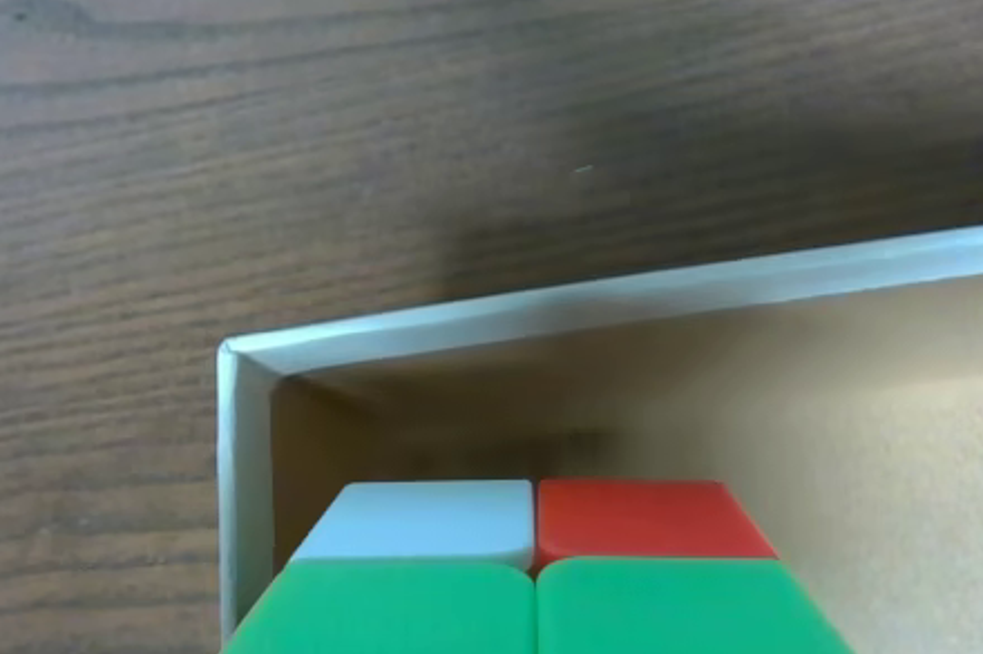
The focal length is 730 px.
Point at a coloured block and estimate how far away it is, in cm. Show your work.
Position in the image: (441, 521)
Opposite edges: (316, 524), (532, 524)
Apparent size = 532 - 316 = 216 px
Real size ≈ 2.6 cm
Depth = focal length × real size / apparent size = 730 × 2.6 / 216 = 8.8 cm
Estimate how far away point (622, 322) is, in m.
0.096
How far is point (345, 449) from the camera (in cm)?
13.9
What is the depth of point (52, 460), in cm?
20.4
